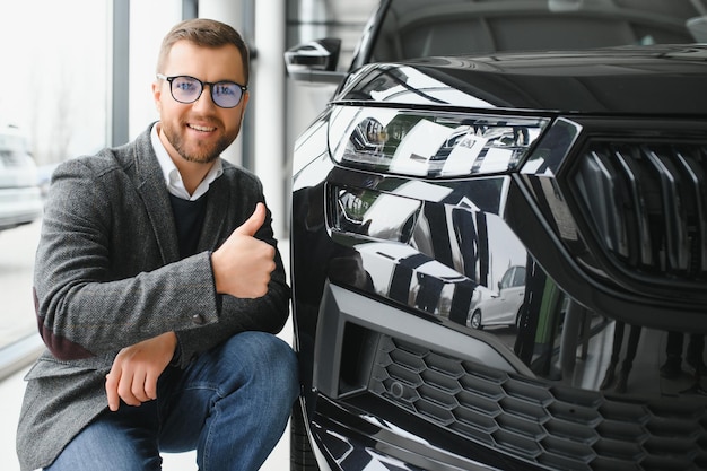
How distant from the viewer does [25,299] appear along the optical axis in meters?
3.00

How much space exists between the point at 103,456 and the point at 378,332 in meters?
0.50

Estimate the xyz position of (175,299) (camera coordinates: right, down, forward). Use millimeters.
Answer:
(-278, 101, 1144)

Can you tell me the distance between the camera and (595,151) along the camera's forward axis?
3.05 feet

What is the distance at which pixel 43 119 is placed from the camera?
295cm

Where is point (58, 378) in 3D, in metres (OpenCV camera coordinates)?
(-0.52, 0.25, 1.29)

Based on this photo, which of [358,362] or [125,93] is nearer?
[358,362]

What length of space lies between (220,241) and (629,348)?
0.83m

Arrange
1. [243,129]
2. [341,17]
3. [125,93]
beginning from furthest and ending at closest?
[341,17], [243,129], [125,93]

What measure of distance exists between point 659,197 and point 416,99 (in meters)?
0.38

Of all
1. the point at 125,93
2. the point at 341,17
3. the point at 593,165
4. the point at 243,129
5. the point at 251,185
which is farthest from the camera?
the point at 341,17

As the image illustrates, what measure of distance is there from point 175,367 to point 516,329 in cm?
75

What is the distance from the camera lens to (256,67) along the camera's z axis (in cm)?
643

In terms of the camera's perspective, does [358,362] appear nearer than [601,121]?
No

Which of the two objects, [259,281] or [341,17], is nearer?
[259,281]

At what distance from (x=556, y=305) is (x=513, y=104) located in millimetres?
286

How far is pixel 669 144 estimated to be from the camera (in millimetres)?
914

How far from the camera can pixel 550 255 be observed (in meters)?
0.91

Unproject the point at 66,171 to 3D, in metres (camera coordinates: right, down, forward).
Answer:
(-0.51, -0.11, 1.29)

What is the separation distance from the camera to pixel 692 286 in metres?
0.88

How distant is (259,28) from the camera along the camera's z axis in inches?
254

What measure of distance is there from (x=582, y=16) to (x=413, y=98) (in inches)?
41.6

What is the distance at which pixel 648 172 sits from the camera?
91 cm
